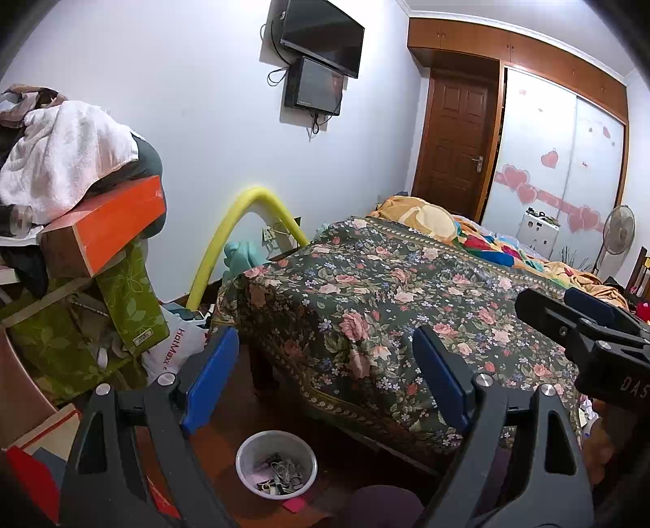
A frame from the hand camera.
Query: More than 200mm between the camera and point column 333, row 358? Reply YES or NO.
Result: YES
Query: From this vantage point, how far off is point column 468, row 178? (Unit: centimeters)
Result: 253.5cm
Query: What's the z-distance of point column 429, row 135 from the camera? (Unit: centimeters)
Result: 265.2cm
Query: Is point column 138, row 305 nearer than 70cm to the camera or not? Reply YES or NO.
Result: YES
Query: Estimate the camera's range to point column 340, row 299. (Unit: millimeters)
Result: 500mm
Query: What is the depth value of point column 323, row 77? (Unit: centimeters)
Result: 111.5cm
